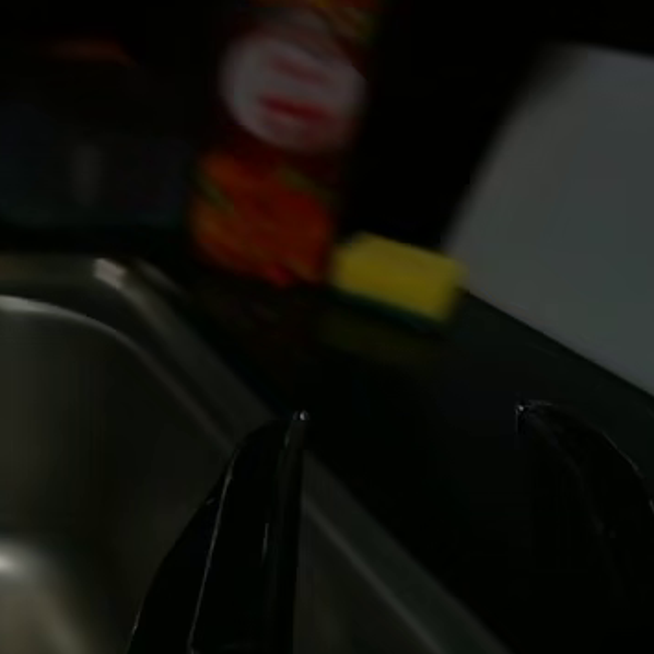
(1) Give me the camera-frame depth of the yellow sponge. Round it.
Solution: 46 centimeters
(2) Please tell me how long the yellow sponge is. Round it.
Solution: 8 centimeters
